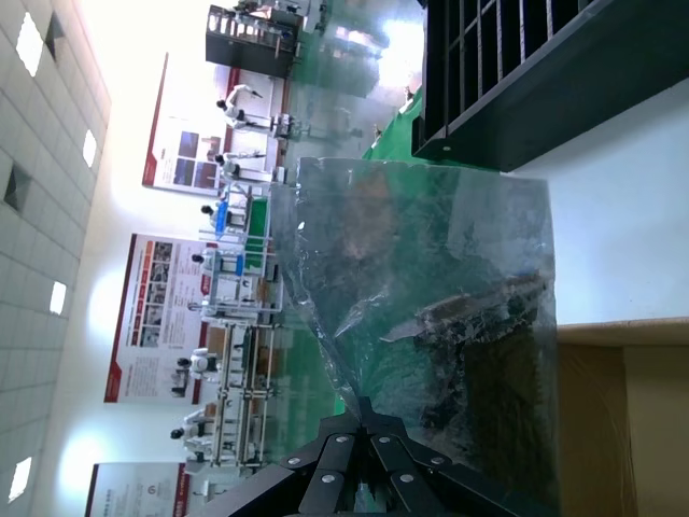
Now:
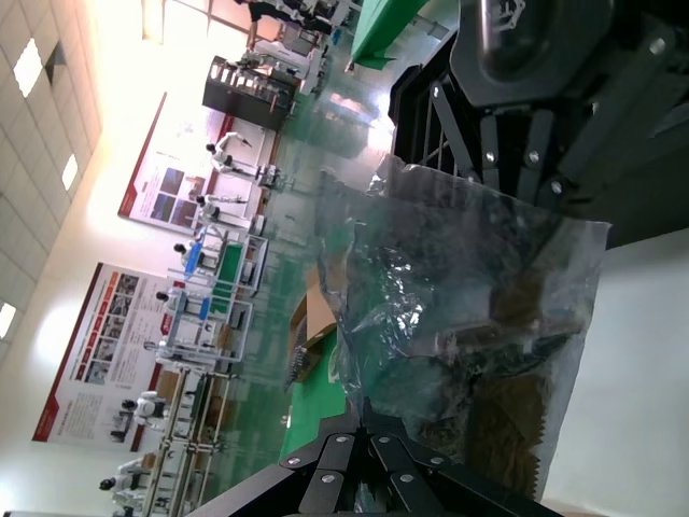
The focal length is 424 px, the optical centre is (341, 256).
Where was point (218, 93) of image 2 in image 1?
[219, 45]
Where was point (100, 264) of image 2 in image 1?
[134, 235]
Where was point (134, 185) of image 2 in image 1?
[152, 154]
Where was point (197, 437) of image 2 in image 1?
[251, 385]
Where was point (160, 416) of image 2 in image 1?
[214, 370]
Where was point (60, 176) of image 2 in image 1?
[81, 153]
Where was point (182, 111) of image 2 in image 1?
[187, 70]
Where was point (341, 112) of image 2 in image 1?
[349, 47]
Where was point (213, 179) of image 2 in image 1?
[228, 136]
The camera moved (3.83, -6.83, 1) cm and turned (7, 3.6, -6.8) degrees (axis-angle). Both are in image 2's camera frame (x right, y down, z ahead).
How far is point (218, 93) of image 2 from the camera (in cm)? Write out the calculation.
Same point in image 1: (219, 45)
Lens distortion: small
With the camera's turn undone = (219, 45) rotated by (-7, -3.6, 6.8) degrees = (219, 89)
Shift in y = 89 - 93 = -4 px, too small to triangulate
Depth by eye ~ 749.1 cm
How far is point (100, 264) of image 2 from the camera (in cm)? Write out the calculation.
Same point in image 1: (134, 235)
Lens distortion: small
With the camera's turn undone = (134, 235) rotated by (-7, -3.6, 6.8) degrees = (101, 260)
Shift in y = 260 - 264 = -4 px, too small to triangulate
Depth by eye ~ 684.5 cm
